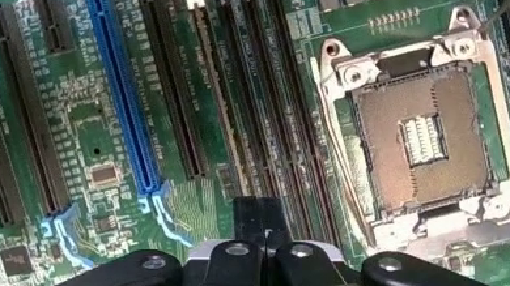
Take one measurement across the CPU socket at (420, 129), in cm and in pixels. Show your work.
Physical size ≈ 8.5 cm
Endpoints: (400, 48), (449, 246)
Size in the image = √((449 - 400)² + (246 - 48)²) = 204 px
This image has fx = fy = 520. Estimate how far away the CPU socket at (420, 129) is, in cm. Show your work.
Distance from the camera = focal length · physical size / size in the image = 520 · 8.5 / 204 = 21.7 cm
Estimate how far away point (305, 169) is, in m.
0.219
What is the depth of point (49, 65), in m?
0.218
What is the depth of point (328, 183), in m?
0.219
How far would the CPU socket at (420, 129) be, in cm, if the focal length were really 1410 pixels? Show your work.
Distance from the camera = focal length · physical size / size in the image = 1410 · 8.5 / 204 = 58.8 cm
